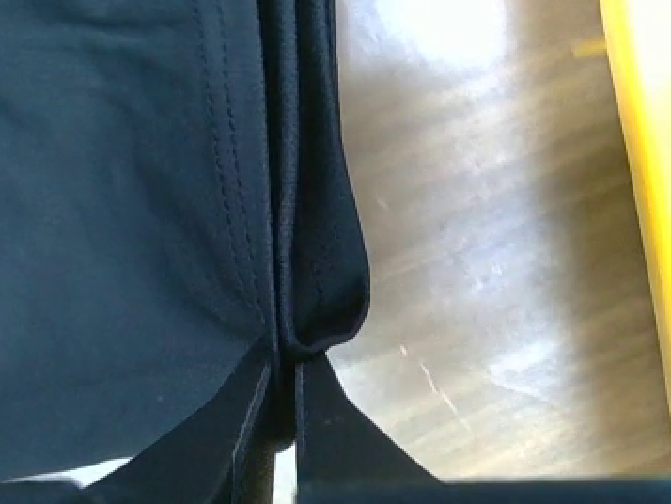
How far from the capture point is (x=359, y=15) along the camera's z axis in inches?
7.08

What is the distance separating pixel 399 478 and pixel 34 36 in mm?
152

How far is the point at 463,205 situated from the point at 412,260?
0.02 meters

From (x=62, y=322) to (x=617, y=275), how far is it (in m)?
0.14

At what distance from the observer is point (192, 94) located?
178 millimetres

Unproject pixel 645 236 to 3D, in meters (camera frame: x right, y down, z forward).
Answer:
(0.055, -0.003, 0.133)

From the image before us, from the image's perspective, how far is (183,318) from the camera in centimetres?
19.1

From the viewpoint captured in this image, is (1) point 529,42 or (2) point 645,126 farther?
(1) point 529,42

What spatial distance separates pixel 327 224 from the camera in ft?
0.58

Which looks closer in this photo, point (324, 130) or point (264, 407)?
point (264, 407)

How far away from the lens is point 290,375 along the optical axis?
0.14 meters

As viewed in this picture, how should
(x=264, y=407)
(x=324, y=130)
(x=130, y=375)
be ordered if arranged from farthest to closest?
(x=130, y=375) > (x=324, y=130) > (x=264, y=407)

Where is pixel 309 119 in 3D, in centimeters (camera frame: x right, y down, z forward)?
(-0.6, -3.1, 17.3)

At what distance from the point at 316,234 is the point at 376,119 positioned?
3.3cm

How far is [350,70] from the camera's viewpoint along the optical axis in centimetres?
18.3

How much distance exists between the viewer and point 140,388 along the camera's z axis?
19.6 centimetres

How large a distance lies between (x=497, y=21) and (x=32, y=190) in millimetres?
124

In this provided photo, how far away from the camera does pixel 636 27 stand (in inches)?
4.63

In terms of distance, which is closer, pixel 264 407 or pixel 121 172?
pixel 264 407

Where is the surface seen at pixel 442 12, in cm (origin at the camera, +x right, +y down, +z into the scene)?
(2.6, -5.8, 17.8)

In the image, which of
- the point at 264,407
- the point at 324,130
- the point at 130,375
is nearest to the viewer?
the point at 264,407

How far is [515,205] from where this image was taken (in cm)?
18.7

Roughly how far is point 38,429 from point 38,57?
10.0 cm
